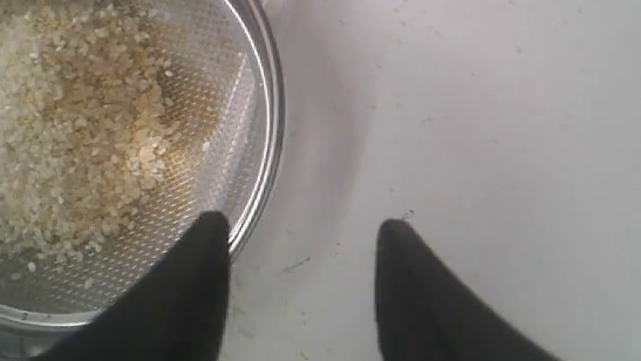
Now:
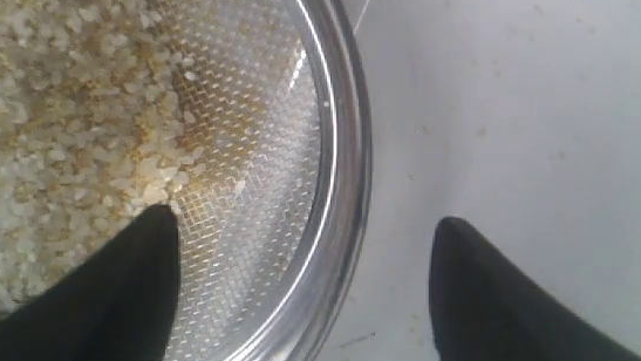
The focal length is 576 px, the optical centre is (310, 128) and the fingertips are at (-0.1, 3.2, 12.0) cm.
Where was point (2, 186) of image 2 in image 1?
[44, 146]
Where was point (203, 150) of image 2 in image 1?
[179, 124]
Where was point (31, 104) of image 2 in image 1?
[64, 88]
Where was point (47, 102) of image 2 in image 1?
[74, 87]
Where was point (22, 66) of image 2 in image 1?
[59, 63]
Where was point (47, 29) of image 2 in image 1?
[74, 42]
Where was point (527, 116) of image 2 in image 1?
[404, 95]
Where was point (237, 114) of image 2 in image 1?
[201, 100]
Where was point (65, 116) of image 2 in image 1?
[86, 97]
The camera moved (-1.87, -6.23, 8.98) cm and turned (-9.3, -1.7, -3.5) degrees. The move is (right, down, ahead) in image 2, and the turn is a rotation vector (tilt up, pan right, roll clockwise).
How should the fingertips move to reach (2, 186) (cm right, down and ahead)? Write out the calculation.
Same point in image 1: (44, 146)
Lens distortion: small
Without the rotation = (44, 146) rotated by (9.3, 1.7, 3.5) degrees = (64, 37)
Shift in y = 37 - 186 = -149 px
Pixels from centre = 37 - 128 = -91 px
Depth = (focal length * move down - pixels from centre * move ahead) / shift = (576 * (-6.23) - (-91) * 8.98) / (-149) = (-3588.48 - (-817.18)) / (-149) = -2771.3 / (-149) = 18.6 cm
Right of the camera = (x - centre x) * depth / focal length = (2 - 310) * 18.6 / 576 = -9.9 cm
Down from the camera = (y - centre y) * depth / focal length = (186 - 128) * 18.6 / 576 = 1.9 cm
From the fingertips = (right, down, depth) - fingertips = (-9.9, 1.9, 18.6) - (-0.1, 3.2, 12.0) = (-9.8, -1.3, 6.6) cm
Between the fingers? no
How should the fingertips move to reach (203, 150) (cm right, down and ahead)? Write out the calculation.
Same point in image 1: (179, 124)
Lens distortion: small
Without the rotation = (179, 124) rotated by (9.3, 1.7, 3.5) degrees = (198, 22)
Shift in y = 22 - 150 = -128 px
Pixels from centre = 22 - 128 = -106 px
Depth = (focal length * move down - pixels from centre * move ahead) / shift = (576 * (-6.23) - (-106) * 8.98) / (-128) = (-3588.48 - (-951.88)) / (-128) = -2636.6 / (-128) = 20.6 cm
Right of the camera = (x - centre x) * depth / focal length = (203 - 310) * 20.6 / 576 = -3.8 cm
Down from the camera = (y - centre y) * depth / focal length = (150 - 128) * 20.6 / 576 = 0.8 cm
From the fingertips = (right, down, depth) - fingertips = (-3.8, 0.8, 20.6) - (-0.1, 3.2, 12.0) = (-3.7, -2.4, 8.6) cm
Between the fingers? no
